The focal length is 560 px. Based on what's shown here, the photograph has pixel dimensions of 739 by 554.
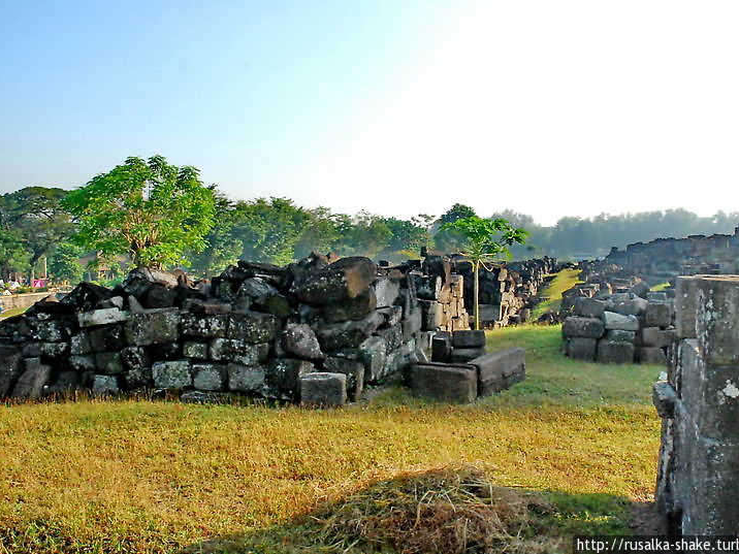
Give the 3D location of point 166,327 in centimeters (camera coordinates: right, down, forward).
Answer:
(-313, 78, 863)

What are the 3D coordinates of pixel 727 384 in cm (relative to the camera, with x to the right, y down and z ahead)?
(189, 57, 291)

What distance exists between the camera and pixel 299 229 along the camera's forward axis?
2879 inches

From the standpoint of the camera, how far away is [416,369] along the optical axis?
8850mm

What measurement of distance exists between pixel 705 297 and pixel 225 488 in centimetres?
387

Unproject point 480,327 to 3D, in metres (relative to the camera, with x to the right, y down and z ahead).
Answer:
(4.07, 1.86, 20.37)

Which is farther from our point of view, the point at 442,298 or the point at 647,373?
the point at 442,298

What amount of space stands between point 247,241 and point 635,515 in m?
63.3

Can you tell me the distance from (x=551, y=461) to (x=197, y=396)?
17.3ft

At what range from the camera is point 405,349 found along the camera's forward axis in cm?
1070

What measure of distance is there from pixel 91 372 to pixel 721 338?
864cm

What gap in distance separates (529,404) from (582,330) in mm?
4712

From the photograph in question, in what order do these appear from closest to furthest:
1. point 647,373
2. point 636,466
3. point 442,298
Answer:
point 636,466 < point 647,373 < point 442,298

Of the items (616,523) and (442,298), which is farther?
(442,298)

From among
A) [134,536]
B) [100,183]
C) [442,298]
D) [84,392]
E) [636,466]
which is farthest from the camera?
[100,183]

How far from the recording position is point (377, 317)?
9.34m

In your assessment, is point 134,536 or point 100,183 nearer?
point 134,536

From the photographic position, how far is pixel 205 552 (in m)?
3.74

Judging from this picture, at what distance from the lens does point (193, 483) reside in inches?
190

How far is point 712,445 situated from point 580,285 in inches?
926

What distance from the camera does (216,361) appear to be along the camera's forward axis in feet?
28.0

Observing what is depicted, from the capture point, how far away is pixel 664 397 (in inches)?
152

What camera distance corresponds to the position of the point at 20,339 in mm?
8839
